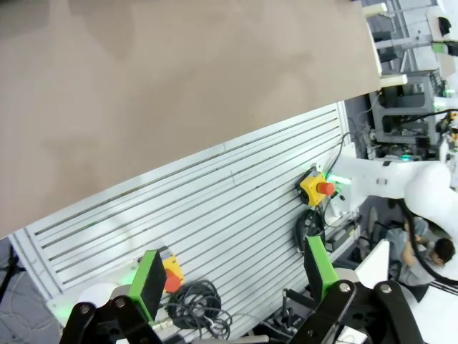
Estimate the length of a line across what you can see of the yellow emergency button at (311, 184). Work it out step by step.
Actual span ~ 8.3 cm
Edges: (304, 178), (324, 197)
Span in pixels = sqrt((324 - 304)**2 + (197 - 178)**2) = 28 px
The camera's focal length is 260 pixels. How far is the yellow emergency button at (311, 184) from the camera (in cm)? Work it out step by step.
Depth = focal length * actual span / span in pixels = 260 * 8.3 / 28 = 77.1 cm
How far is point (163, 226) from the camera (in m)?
0.560
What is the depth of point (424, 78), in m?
1.698
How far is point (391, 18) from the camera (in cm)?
284.0
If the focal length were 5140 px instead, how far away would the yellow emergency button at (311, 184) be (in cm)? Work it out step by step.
Depth = focal length * actual span / span in pixels = 5140 * 8.3 / 28 = 1523.6 cm
